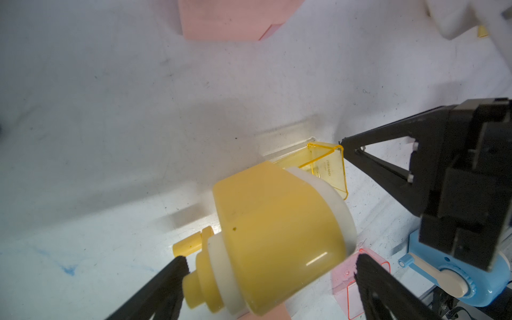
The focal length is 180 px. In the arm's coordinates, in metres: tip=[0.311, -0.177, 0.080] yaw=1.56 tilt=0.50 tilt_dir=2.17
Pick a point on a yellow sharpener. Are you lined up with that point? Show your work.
Yellow sharpener: at (276, 238)
Going straight down, the gripper lands at: (262, 261)
Gap right in the picture: about 0.001 m
Gap up in the picture: about 0.022 m
Picture right, in the arm's axes = (cos(yaw), sin(yaw)) = (cos(1.56), sin(1.56)) = (0.011, 1.000)
Picture up, in the arm's axes = (-sin(yaw), cos(yaw)) = (-1.000, 0.011)
Move = gap right * picture right + gap up * picture up = 0.001 * (0.011, 1.000) + 0.022 * (-1.000, 0.011) = (-0.022, 0.001) m
Goal = tip + move = (0.311, -0.177) + (-0.022, 0.001) = (0.289, -0.176) m
Distance to move = sqrt((-0.022)^2 + 0.001^2) = 0.022 m
Lined up (within 0.02 m)? 0.022 >= 0.02, so no
